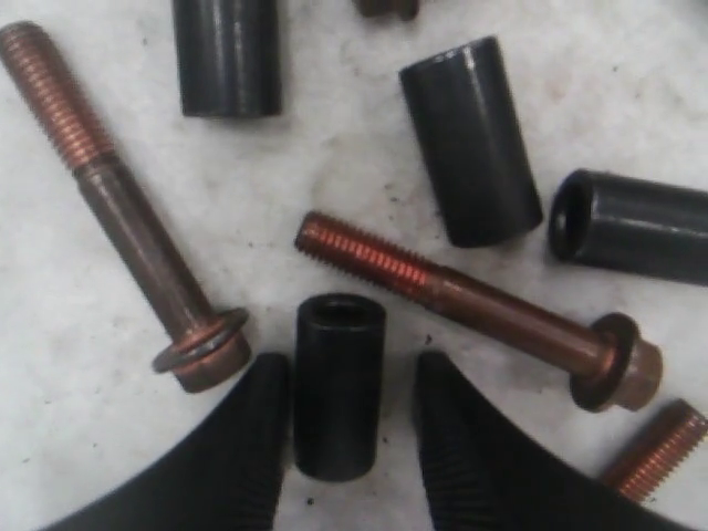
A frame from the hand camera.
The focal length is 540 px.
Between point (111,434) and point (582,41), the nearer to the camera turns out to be point (582,41).
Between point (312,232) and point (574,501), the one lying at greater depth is point (312,232).
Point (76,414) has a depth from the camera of 4.9 inches.
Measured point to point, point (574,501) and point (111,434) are 4.0 inches apart.
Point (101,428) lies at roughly 4.9 inches from the camera.
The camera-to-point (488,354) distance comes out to 4.7 inches.
